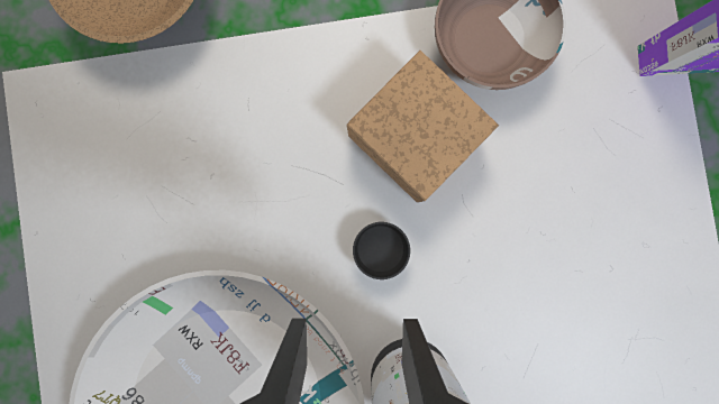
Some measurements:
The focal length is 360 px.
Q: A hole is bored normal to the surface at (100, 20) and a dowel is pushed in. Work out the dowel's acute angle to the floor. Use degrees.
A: approx. 49°
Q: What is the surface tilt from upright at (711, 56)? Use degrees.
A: approx. 0°
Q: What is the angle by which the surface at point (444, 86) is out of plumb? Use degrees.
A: approx. 90°
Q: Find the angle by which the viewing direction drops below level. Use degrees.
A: approx. 88°
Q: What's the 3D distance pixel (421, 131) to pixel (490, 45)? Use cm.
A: approx. 9.1 cm
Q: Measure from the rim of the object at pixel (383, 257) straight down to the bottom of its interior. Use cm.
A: approx. 1.2 cm
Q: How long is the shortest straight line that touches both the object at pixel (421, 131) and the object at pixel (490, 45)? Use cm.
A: approx. 1.1 cm
